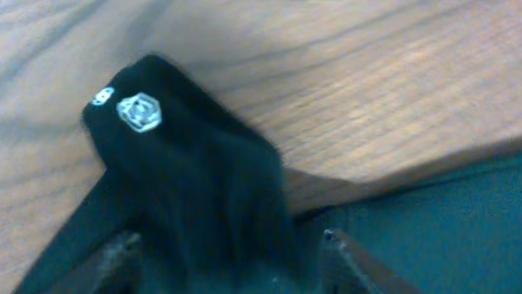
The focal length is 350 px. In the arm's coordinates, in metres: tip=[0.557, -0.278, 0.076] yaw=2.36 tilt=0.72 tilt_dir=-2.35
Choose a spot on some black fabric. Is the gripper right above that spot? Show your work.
Black fabric: pixel (187, 189)
Going straight down, the gripper lands at: (228, 237)
Error right in the picture ≈ -0.018 m
Error up in the picture ≈ 0.020 m
Picture right, in the arm's axes = (cos(yaw), sin(yaw)) = (cos(2.36), sin(2.36)) = (-0.710, 0.704)
Picture up, in the arm's axes = (-sin(yaw), cos(yaw)) = (-0.704, -0.710)
Move = error right · picture right + error up · picture up = -0.018 · (-0.710, 0.704) + 0.020 · (-0.704, -0.710) = (-0.001, -0.027) m
Goal = tip + move = (0.557, -0.278) + (-0.001, -0.027) = (0.556, -0.305) m
Length of the move = √((-0.001)² + (-0.027)²) = 0.027 m
Lined up (within 0.02 m)? 0.027 ≥ 0.02, so no
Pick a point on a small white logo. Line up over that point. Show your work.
Small white logo: pixel (139, 111)
Going straight down, the gripper lands at: (228, 237)
Error right in the picture ≈ -0.044 m
Error up in the picture ≈ 0.057 m
Picture right, in the arm's axes = (cos(yaw), sin(yaw)) = (cos(2.36), sin(2.36)) = (-0.710, 0.704)
Picture up, in the arm's axes = (-sin(yaw), cos(yaw)) = (-0.704, -0.710)
Move = error right · picture right + error up · picture up = -0.044 · (-0.710, 0.704) + 0.057 · (-0.704, -0.710) = (-0.009, -0.071) m
Goal = tip + move = (0.557, -0.278) + (-0.009, -0.071) = (0.548, -0.349) m
Length of the move = √((-0.009)² + (-0.071)²) = 0.072 m
Lined up before moving (within 0.02 m)? 0.072 ≥ 0.02, so no
